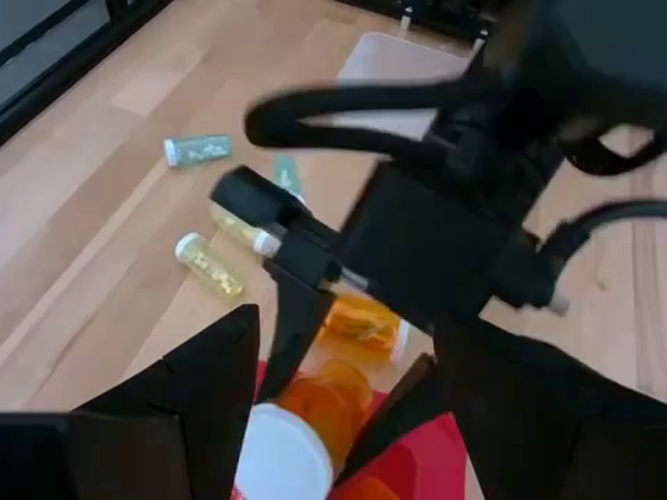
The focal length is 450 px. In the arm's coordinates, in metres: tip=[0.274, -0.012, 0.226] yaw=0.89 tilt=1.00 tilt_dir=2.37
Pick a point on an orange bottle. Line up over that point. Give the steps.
Orange bottle: at (288, 438)
Where the gripper would land: (271, 495)
Gap right in the picture ≈ -0.005 m, after correcting for the viewing angle (in raw pixels, the point is right of the landing spot)
Gap up in the picture ≈ -0.003 m
Picture right, in the arm's axes = (cos(yaw), sin(yaw)) = (cos(0.89), sin(0.89)) = (0.629, 0.777)
Picture up, in the arm's axes = (-sin(yaw), cos(yaw)) = (-0.777, 0.629)
Move = gap right · picture right + gap up · picture up = -0.005 · (0.629, 0.777) + (-0.003) · (-0.777, 0.629) = (-0.001, -0.006) m
New position = tip + move = (0.274, -0.012) + (-0.001, -0.006) = (0.273, -0.018) m
Distance to move = √((-0.001)² + (-0.006)²) = 0.006 m
Lined up already (within 0.02 m)? 0.006 < 0.02, so yes
